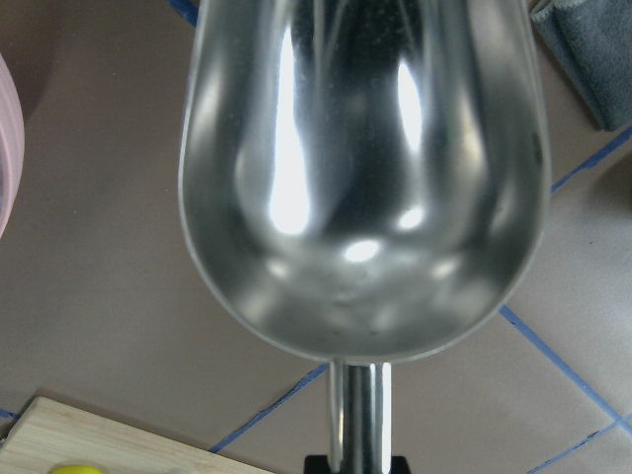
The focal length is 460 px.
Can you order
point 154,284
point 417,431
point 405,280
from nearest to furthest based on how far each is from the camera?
point 405,280 < point 154,284 < point 417,431

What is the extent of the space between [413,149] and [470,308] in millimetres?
49

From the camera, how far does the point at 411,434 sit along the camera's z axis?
0.549m

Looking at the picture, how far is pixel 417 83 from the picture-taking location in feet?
0.443

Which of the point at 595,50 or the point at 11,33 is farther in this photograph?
the point at 595,50

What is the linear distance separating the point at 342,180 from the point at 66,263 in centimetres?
29.9

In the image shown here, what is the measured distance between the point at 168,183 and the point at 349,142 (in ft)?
0.747

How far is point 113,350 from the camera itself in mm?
408

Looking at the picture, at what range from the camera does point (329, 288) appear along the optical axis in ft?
0.420

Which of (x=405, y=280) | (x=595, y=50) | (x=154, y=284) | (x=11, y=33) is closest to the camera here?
(x=405, y=280)

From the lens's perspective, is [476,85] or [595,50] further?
[595,50]

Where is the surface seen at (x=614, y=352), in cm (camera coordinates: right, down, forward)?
(33.9, 13.3, 51.9)

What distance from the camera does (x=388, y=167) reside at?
0.134 meters

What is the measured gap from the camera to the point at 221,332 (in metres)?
0.415

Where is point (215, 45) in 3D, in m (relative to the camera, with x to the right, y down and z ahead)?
(-0.031, -0.058, 0.139)

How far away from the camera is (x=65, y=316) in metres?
0.380

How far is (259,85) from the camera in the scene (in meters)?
0.133

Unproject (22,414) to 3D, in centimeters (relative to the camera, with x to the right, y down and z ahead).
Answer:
(-28.2, 17.1, 43.5)

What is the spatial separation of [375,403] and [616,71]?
12.73 inches

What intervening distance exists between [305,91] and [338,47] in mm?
16

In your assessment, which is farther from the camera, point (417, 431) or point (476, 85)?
point (417, 431)

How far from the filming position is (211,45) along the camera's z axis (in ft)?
0.460

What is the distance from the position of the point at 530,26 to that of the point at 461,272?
24.2 centimetres
